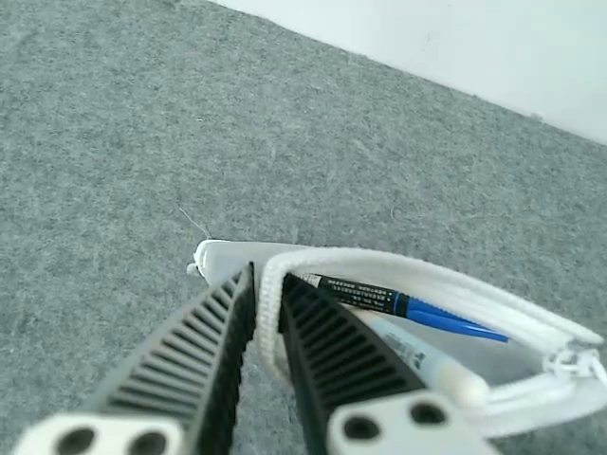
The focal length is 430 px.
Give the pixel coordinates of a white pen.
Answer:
(417, 355)

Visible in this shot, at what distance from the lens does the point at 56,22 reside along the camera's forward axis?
0.430 m

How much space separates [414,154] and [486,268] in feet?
0.449

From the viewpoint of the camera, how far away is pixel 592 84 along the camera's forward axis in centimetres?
46.1

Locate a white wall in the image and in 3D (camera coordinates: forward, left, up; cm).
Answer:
(474,39), at (46.2, -18.6, 20.7)

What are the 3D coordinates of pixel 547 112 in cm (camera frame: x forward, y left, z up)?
(50.3, -28.8, 14.0)

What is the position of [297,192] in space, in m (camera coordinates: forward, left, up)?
(0.403, 0.004, 0.037)

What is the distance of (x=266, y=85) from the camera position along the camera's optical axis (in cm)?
45.1

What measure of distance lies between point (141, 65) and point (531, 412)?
43.7 centimetres

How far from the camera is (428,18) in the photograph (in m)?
0.462

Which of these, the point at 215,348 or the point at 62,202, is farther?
the point at 62,202

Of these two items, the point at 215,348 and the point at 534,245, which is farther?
the point at 534,245

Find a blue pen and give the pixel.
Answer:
(422, 307)

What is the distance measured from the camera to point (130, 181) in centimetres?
37.1

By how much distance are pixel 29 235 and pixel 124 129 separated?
0.408 ft

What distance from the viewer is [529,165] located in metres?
0.468

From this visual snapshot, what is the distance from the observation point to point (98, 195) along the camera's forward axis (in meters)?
0.359

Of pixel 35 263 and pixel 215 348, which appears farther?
pixel 35 263

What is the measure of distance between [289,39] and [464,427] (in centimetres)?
48.3

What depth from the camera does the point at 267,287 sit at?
0.122 meters
